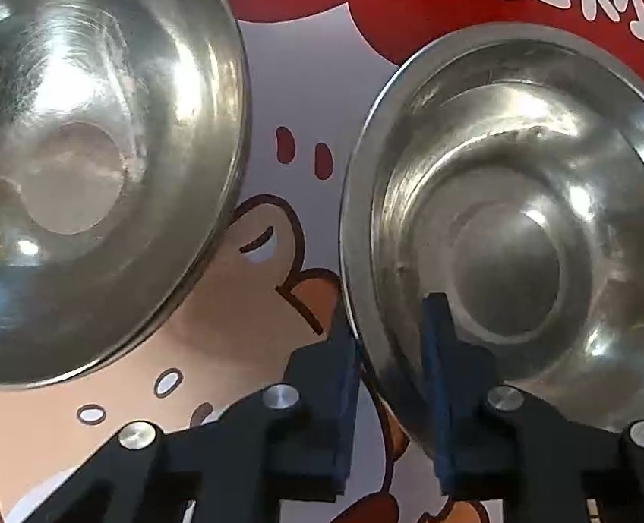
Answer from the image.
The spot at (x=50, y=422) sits 0.141 meters from the camera.
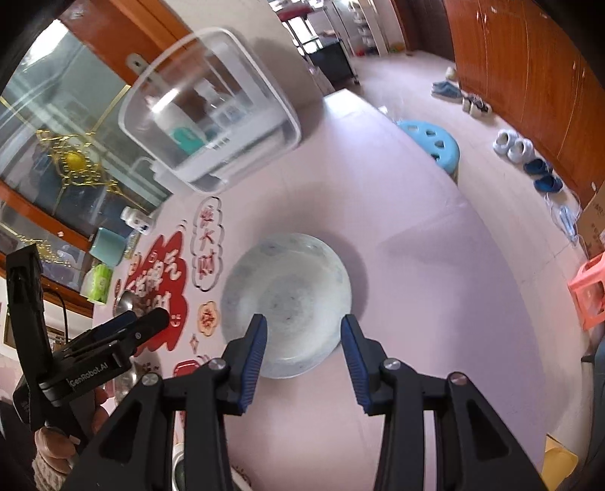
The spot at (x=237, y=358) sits 0.085 meters from the camera.
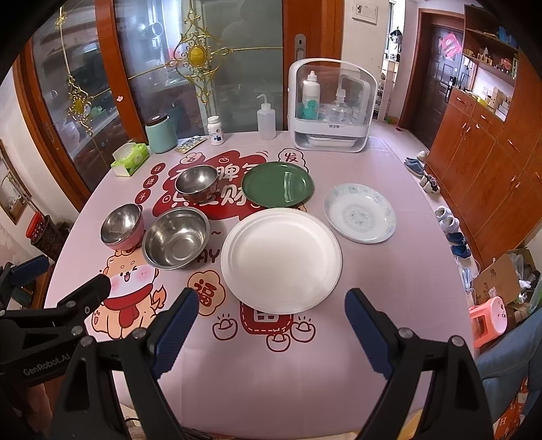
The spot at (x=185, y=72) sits 0.528 meters from the camera.
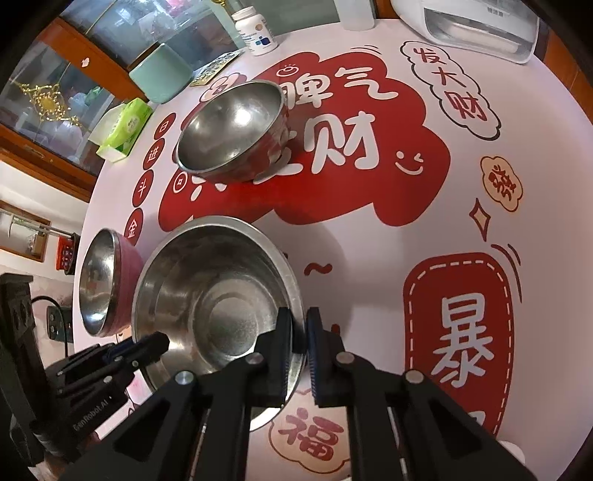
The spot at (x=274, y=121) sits 0.143 meters from the camera.
